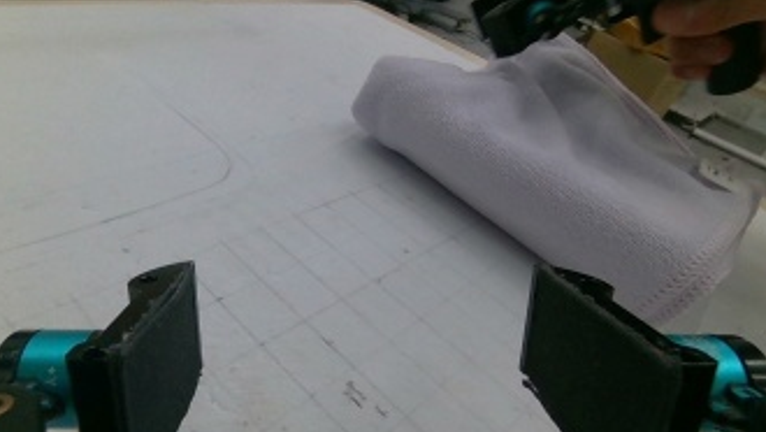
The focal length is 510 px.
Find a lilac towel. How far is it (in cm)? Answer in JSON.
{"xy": [528, 131], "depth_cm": 23.9}
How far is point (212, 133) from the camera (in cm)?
26.2
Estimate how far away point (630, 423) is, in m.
0.07
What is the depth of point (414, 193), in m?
0.26
